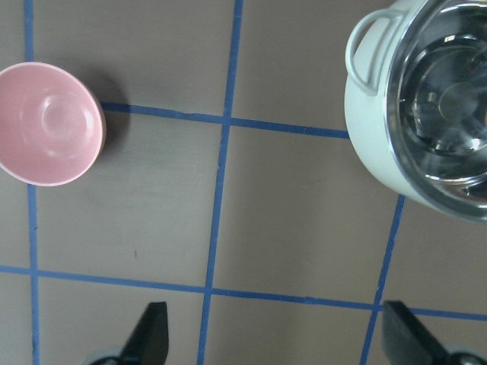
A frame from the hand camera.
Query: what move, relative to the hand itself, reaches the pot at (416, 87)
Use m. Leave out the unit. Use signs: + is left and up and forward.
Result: [-0.176, 0.139, 0.242]
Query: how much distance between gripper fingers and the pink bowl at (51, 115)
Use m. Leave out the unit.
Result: 0.384
